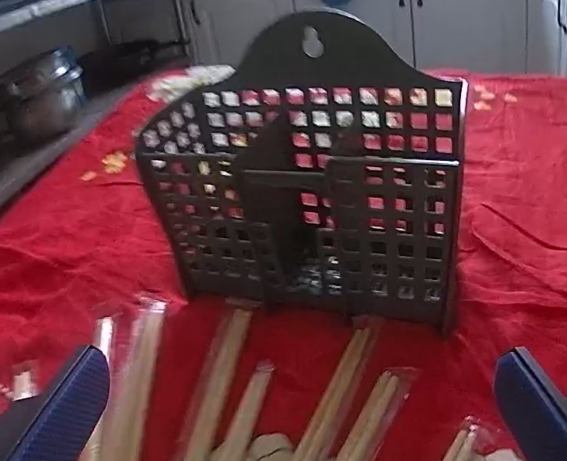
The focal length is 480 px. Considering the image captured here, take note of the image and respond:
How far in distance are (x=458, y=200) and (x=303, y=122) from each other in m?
0.122

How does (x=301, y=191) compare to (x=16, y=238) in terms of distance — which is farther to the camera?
(x=16, y=238)

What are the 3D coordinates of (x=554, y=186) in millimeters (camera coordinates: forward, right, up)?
(341, 220, 36)

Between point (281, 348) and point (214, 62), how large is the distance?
1.658 m

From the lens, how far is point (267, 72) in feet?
0.910

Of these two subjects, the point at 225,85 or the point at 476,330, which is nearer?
the point at 476,330

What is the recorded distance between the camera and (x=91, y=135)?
0.574m

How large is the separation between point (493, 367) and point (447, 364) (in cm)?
2.5

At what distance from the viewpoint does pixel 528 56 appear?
141.0cm

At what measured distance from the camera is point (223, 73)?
2.230ft

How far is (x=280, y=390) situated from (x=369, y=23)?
153.8 cm

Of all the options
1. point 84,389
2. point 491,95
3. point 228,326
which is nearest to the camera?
point 84,389

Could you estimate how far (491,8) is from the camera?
1373mm

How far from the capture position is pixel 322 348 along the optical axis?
0.258 meters

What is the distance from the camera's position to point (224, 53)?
170.5cm

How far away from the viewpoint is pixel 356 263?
25.4 cm

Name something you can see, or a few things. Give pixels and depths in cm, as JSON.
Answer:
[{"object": "inner divider", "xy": [315, 184], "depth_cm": 22.9}]

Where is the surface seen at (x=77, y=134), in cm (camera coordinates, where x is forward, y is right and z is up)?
(115.7, -54.6, 25.1)
